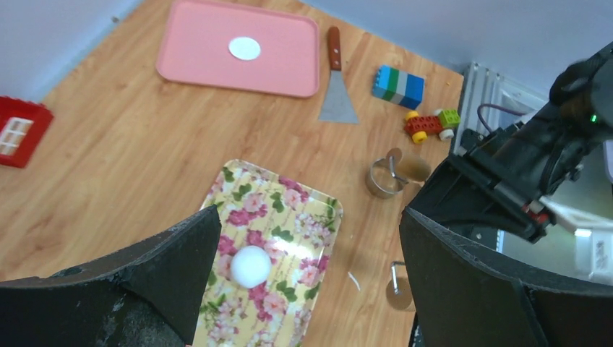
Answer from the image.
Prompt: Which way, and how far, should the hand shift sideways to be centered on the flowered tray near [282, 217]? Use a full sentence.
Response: Relative to the jaws, the side-to-side position of the flowered tray is 4.8 cm left.

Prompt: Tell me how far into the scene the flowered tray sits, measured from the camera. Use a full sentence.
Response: The estimated depth of the flowered tray from the camera is 51.4 cm.

